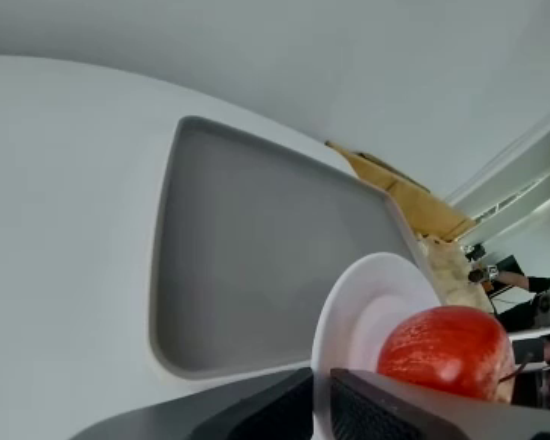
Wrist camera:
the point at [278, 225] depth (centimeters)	24.2
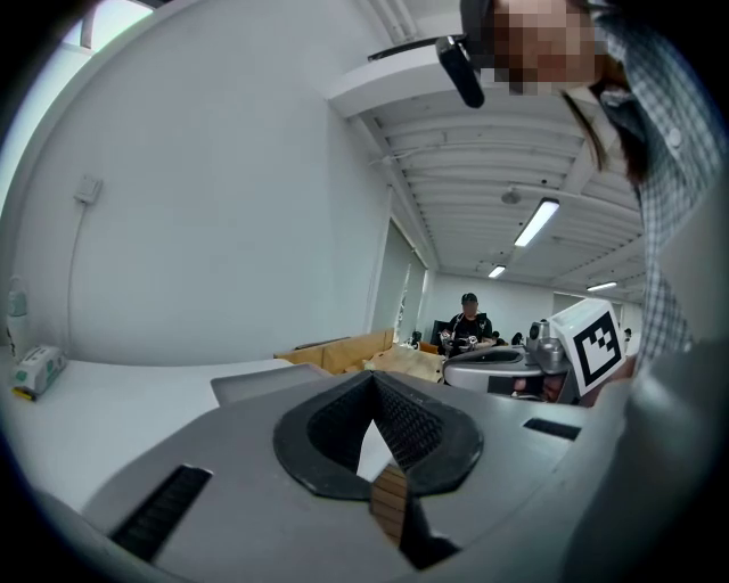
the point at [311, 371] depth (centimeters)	63.0
